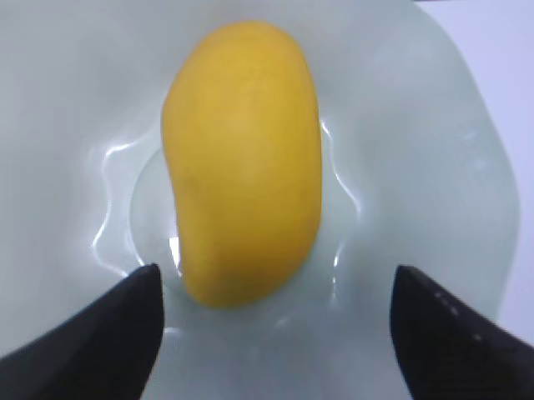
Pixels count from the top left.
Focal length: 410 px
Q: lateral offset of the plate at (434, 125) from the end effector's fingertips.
right by 0.062 m
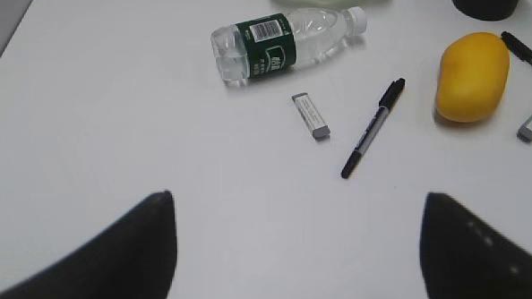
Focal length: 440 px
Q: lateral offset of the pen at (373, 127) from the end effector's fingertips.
right by 0.080 m
